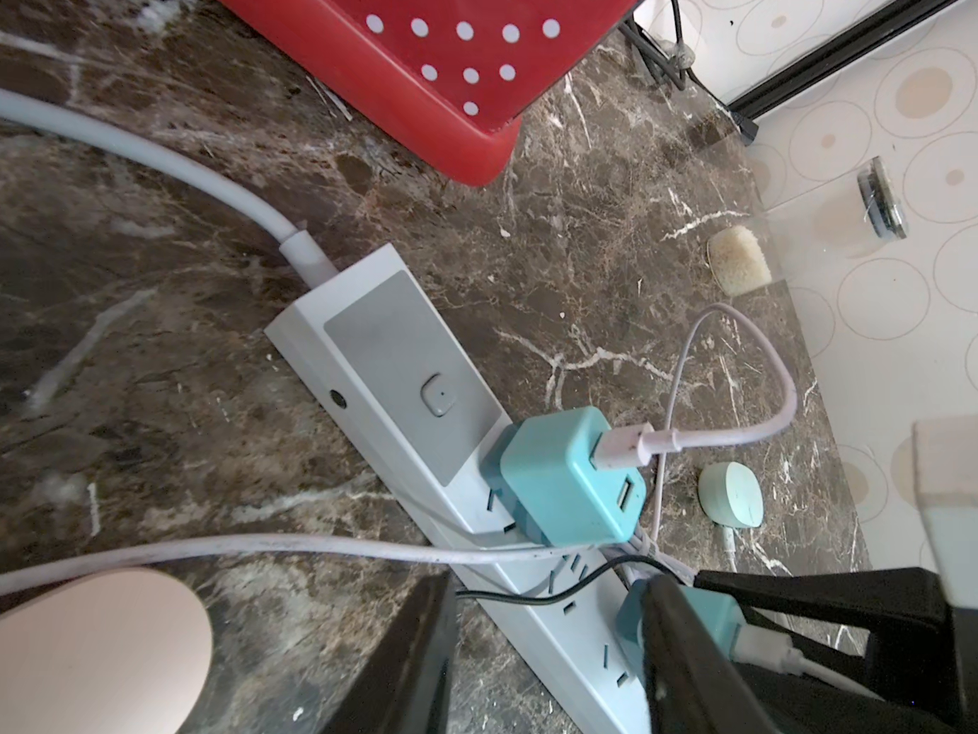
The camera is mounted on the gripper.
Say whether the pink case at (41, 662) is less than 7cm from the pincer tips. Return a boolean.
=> False
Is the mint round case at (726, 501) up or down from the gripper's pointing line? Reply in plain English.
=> To aim directly at the mint round case at (726, 501), the end effector must shift, in its own frame, down.
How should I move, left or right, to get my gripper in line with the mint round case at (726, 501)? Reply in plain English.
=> In this image, the mint round case at (726, 501) sits on the gripper's right.
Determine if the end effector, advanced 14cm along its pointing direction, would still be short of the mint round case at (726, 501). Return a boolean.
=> True
